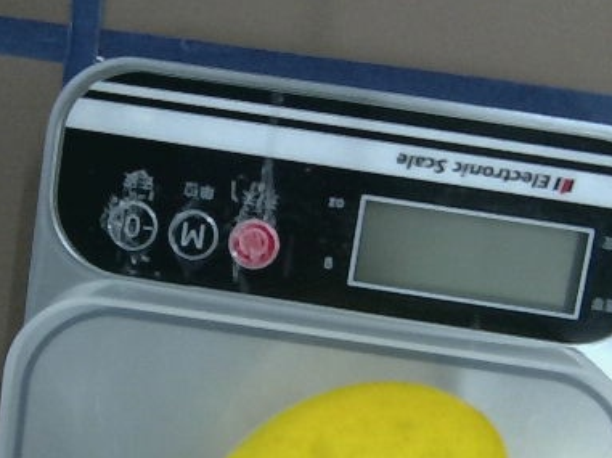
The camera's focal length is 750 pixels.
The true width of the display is 2.1 cm.
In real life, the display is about 5.5 cm long.
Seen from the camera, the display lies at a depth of 17.6 cm.
